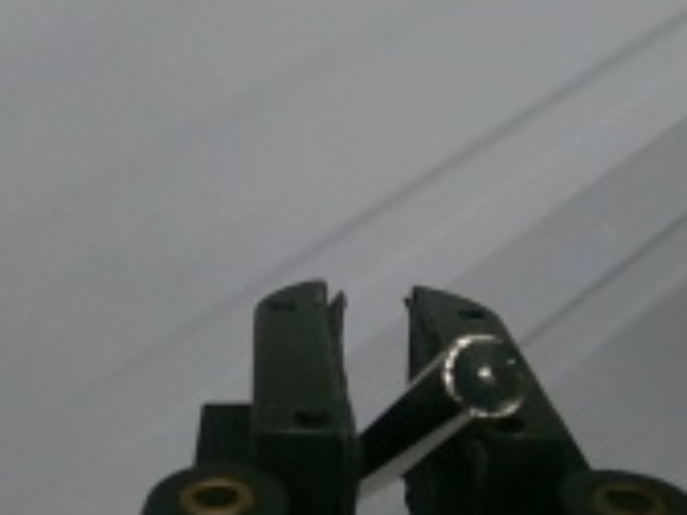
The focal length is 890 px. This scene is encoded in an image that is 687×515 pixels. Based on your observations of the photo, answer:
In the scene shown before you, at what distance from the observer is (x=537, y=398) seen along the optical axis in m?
0.085

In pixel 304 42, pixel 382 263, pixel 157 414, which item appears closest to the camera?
pixel 157 414

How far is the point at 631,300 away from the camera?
19.6 centimetres

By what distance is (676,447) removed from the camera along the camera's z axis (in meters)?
0.181

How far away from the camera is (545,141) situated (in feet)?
0.703

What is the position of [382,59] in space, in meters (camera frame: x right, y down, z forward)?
(0.009, -0.048, 0.221)

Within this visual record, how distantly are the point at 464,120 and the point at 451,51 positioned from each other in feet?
0.069

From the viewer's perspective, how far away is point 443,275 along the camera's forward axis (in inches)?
7.65

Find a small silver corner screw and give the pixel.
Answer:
(484, 373)

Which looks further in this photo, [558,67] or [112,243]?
[558,67]

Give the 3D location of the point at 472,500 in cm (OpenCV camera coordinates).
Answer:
(1.1, 2.1, 7.8)

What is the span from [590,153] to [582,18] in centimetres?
4.2

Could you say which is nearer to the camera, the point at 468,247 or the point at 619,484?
the point at 619,484

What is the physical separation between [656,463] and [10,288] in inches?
5.37

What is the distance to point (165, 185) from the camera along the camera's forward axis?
19.8 cm

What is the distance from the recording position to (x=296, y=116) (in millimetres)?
210

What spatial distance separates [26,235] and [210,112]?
0.051 metres

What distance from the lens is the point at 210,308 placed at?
0.605 ft
